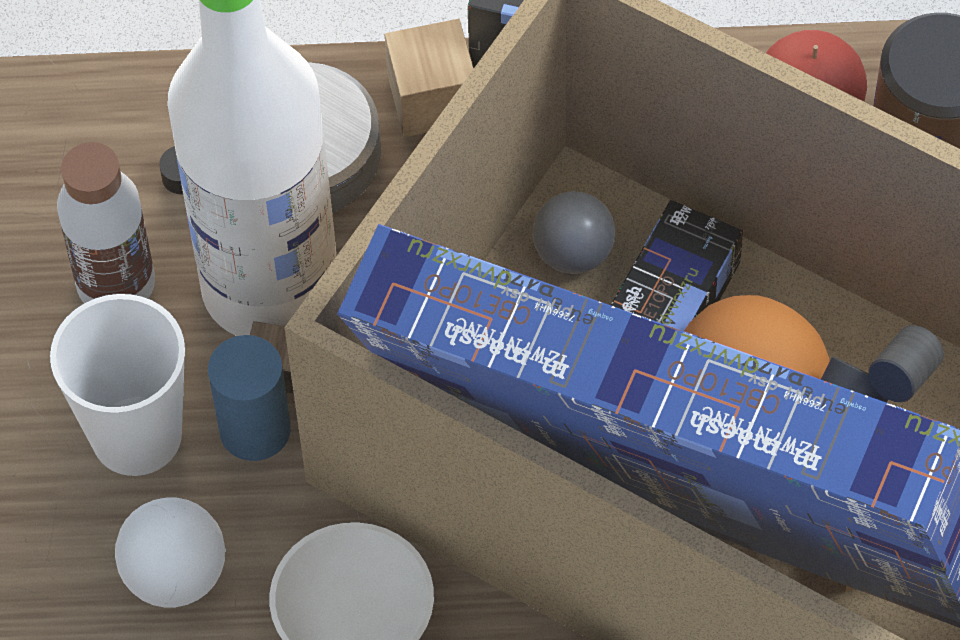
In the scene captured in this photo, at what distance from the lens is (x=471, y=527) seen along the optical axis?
1.733m

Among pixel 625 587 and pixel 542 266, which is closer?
pixel 625 587

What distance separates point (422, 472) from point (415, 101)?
26.3 centimetres

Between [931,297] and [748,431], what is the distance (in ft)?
1.024

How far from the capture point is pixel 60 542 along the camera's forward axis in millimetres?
1797

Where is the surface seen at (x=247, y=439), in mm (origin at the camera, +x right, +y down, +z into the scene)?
(-122, 63, 1796)

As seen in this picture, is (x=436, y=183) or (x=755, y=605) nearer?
(x=755, y=605)

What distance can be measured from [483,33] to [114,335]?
0.890ft

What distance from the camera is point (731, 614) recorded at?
5.371ft

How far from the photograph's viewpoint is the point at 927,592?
163.5cm

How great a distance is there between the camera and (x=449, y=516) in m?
1.738

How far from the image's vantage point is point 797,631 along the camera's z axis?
1.610 meters

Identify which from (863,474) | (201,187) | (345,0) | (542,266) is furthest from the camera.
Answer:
(345,0)

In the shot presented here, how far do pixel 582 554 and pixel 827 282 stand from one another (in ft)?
0.872

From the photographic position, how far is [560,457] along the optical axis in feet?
5.335

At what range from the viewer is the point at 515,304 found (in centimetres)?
158.1

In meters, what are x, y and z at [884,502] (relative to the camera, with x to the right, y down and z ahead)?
(0.179, 0.081, 1.508)
